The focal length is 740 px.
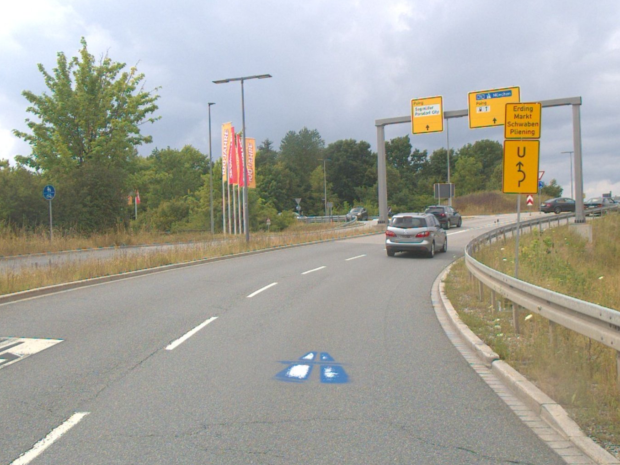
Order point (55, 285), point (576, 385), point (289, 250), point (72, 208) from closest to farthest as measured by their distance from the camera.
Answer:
point (576, 385), point (55, 285), point (289, 250), point (72, 208)

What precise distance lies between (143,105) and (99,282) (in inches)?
996

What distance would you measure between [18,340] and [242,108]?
73.6 feet

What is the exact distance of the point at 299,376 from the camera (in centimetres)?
743

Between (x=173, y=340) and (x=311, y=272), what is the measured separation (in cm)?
1182

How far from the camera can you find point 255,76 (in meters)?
30.3

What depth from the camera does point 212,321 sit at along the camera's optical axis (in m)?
11.3

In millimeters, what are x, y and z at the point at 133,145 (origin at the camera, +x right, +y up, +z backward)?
(-10299, 4822, -42589)

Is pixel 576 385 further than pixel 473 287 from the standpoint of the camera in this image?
No

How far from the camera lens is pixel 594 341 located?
7.26 m

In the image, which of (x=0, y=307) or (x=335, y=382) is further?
(x=0, y=307)

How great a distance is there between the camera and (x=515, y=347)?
8825mm

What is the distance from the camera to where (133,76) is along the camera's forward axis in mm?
39472

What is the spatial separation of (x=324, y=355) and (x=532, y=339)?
2.42 m

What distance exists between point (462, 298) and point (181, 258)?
458 inches

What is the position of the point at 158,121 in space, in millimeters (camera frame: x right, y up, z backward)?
(-8471, 5908, -40807)

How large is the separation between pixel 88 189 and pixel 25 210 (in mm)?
3898

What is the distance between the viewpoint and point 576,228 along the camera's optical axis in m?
41.1

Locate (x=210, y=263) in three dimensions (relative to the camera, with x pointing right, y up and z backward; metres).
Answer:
(-3.18, -0.94, -23.39)

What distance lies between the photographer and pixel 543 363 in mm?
7742

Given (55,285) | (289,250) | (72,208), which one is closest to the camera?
(55,285)

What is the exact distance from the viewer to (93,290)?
15.0 m

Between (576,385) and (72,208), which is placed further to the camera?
(72,208)
